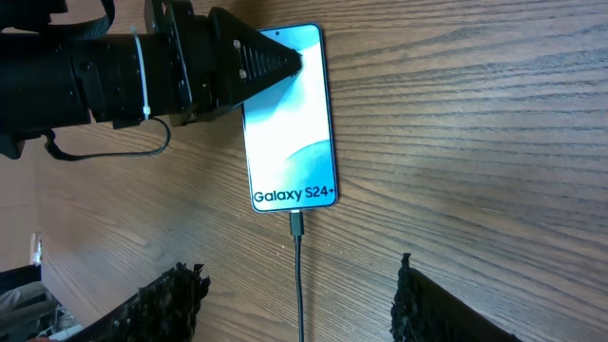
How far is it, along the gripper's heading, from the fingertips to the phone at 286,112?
19.5 centimeters.

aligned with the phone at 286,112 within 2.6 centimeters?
Yes.

